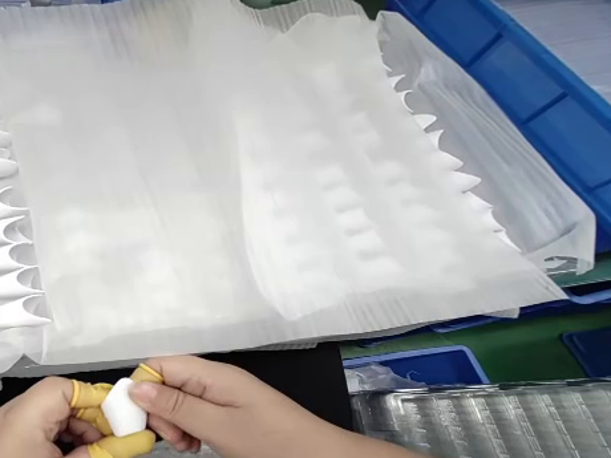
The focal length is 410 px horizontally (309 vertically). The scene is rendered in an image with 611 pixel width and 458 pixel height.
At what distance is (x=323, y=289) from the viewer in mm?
305

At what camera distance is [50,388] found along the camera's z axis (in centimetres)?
17.2

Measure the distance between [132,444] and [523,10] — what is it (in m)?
0.963

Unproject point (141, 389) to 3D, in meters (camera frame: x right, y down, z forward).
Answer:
(-0.083, 0.115, 0.197)

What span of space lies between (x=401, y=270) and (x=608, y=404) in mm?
670

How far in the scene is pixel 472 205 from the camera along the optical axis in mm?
423

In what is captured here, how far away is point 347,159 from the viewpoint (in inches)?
15.92

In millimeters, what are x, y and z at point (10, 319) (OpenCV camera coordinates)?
(-181, 72, 213)

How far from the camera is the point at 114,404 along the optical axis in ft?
0.628

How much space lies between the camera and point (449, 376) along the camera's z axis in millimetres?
1109

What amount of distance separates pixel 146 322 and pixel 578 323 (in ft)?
5.599

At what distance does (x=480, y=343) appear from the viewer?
1.553m

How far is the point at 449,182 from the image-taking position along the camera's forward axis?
42.9cm

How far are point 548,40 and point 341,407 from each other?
0.730 m

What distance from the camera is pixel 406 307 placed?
313 mm

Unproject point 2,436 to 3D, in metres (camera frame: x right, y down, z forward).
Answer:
(-0.137, 0.129, 0.145)
